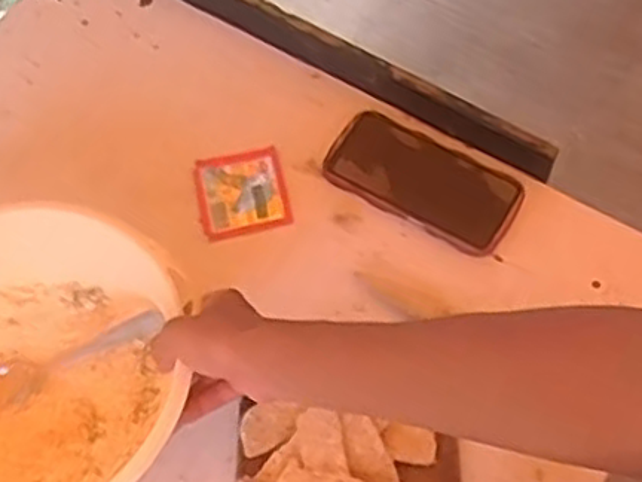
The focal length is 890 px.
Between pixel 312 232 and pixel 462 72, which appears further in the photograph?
pixel 462 72

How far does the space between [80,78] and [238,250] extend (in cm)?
24.5

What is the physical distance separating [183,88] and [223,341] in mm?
372

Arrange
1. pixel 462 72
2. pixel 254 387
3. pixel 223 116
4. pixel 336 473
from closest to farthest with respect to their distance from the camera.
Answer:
pixel 254 387
pixel 336 473
pixel 223 116
pixel 462 72

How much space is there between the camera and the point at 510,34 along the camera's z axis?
1823 mm

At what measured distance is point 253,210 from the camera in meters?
0.78

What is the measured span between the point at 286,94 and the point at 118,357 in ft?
0.97

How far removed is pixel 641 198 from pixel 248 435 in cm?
121.5

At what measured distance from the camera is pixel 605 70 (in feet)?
5.83

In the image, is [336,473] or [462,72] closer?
[336,473]

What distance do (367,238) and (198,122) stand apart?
0.20m

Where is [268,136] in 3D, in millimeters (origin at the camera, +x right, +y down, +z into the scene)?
(-48, -96, 817)

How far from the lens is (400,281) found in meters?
0.74

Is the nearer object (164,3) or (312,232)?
(312,232)

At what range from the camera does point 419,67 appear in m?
1.85

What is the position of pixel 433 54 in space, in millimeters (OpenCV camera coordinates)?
(233, -388, 1850)

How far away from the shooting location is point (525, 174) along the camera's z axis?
2.560 ft

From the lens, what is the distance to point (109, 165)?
2.631 ft

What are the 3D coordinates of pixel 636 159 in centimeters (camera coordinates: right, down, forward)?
(59.3, -15.2, 166.6)

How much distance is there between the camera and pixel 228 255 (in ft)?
2.51

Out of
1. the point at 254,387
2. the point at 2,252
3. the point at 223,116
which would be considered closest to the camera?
the point at 254,387

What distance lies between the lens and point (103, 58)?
868 millimetres

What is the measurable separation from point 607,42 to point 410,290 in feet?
4.21
